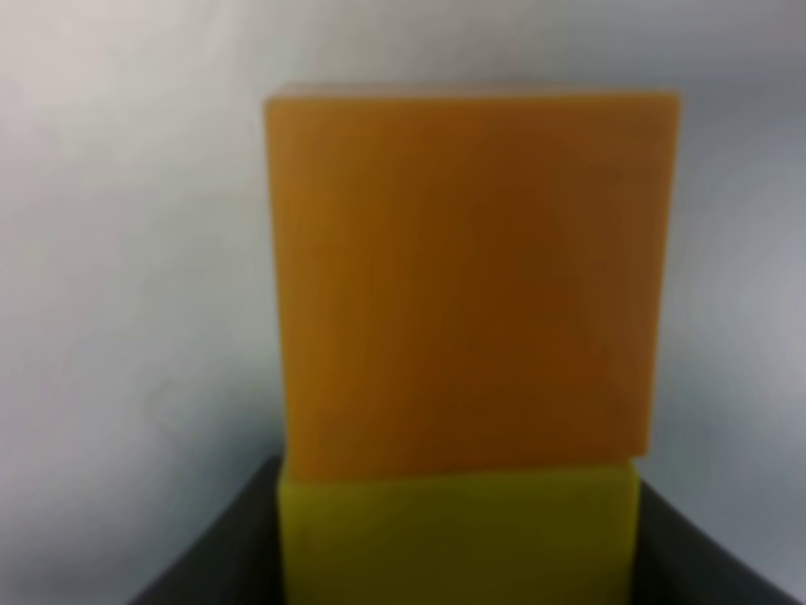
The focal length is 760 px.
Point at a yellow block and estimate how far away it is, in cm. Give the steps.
Pixel: (456, 536)
Edges: (281, 532), (636, 532)
Size in pixels = 636 − 281 = 355 px
Physical size ≈ 4.8 cm
Depth = focal length × physical size ÷ size in pixels = 760 × 4.8 ÷ 355 = 10.3 cm
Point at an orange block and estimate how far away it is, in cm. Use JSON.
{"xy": [466, 270], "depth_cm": 9.2}
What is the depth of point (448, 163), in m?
0.09
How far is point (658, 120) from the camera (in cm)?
8.9
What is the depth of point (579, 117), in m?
0.09
